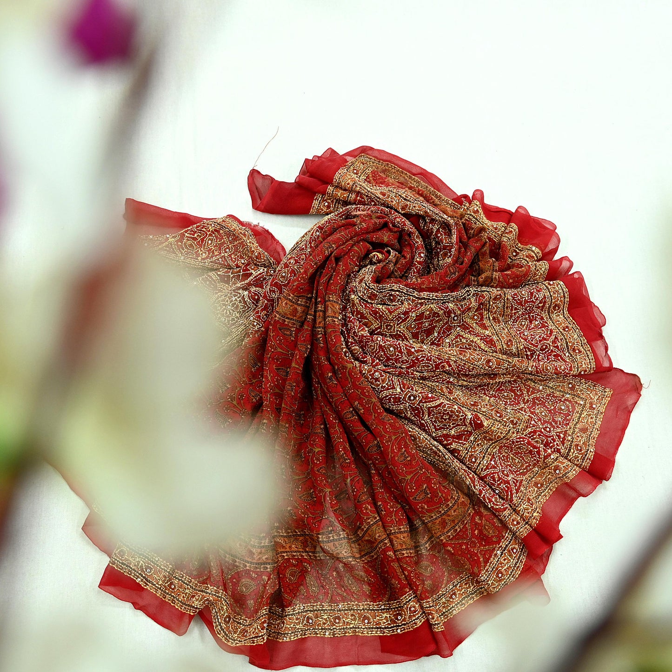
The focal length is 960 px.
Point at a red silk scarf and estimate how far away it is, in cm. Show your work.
Location: (387, 413)
Opposite edges: (314, 663), (451, 191)
Size in the image = √((451 - 314)² + (663 - 191)²) = 491 px
Actual size ≈ 85.0 cm
Depth = focal length · actual size / size in the image = 960 · 85.0 / 491 = 166.2 cm
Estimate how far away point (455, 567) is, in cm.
155.5
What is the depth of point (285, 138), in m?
2.061
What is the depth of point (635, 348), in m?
1.801
